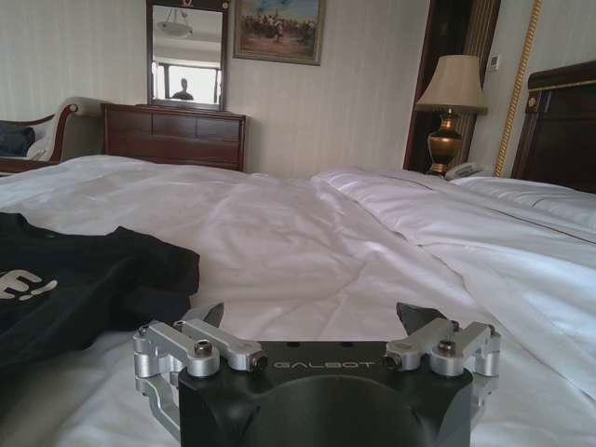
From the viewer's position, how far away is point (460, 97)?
6.960 ft

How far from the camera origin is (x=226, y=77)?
3318mm

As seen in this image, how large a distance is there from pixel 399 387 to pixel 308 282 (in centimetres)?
42.0

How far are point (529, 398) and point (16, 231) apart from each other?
0.646 metres

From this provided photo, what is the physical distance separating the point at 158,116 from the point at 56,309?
9.544 feet

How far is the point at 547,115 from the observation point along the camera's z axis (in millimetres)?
1707

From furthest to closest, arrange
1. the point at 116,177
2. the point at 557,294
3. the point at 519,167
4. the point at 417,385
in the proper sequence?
the point at 519,167 > the point at 116,177 > the point at 557,294 > the point at 417,385

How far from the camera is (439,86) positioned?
7.181 feet

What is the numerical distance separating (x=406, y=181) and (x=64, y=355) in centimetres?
98.4

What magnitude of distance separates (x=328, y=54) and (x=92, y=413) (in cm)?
354.2

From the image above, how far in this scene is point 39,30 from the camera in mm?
3141

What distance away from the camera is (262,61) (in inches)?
130.62

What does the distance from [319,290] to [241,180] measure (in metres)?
0.891

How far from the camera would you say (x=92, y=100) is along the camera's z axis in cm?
282.1

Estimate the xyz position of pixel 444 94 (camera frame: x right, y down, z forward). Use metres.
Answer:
(0.894, -0.784, 2.157)

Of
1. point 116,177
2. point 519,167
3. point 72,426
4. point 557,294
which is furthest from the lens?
point 519,167

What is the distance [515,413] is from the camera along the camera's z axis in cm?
29.3

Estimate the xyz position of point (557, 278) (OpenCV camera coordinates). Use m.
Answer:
(0.324, 0.065, 0.445)

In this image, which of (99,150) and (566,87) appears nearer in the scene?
(566,87)

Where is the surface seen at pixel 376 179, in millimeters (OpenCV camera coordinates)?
(270, -154, 1194)

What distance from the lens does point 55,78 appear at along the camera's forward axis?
3.251 m

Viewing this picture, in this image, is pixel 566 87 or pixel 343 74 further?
pixel 343 74

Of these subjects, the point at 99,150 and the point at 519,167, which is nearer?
the point at 519,167
